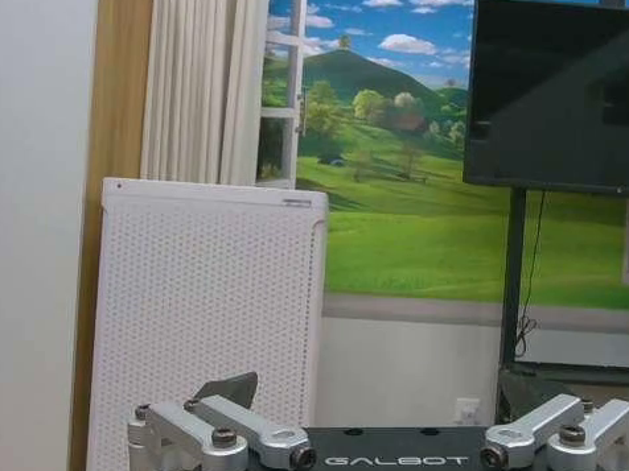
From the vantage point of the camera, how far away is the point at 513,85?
150.8cm

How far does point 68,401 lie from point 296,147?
1036 millimetres

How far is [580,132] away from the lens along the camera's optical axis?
4.937 ft

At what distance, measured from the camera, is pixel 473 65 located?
1.503 m

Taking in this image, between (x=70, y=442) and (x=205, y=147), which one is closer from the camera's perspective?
(x=70, y=442)

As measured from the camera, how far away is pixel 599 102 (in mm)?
1505

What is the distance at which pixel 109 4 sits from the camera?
4.675ft

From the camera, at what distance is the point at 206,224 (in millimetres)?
1301

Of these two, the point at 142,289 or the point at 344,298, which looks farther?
the point at 344,298

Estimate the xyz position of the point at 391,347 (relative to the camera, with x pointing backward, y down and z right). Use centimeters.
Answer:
(-176.7, 39.1, 26.8)

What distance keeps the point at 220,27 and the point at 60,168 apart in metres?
0.698

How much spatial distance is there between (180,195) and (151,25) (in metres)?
0.714

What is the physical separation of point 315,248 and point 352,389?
71.1 cm

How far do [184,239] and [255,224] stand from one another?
17.9cm

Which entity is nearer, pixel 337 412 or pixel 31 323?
pixel 31 323

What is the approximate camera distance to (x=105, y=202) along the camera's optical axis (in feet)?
4.311

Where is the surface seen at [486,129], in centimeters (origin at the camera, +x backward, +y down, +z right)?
(-150.8, -31.1, 50.8)

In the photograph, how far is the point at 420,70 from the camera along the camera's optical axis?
1.788 meters

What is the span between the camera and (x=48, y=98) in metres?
1.349

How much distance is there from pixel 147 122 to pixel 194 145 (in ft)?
0.536

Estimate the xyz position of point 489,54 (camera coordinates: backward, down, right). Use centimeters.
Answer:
(-151.0, -53.2, 51.4)
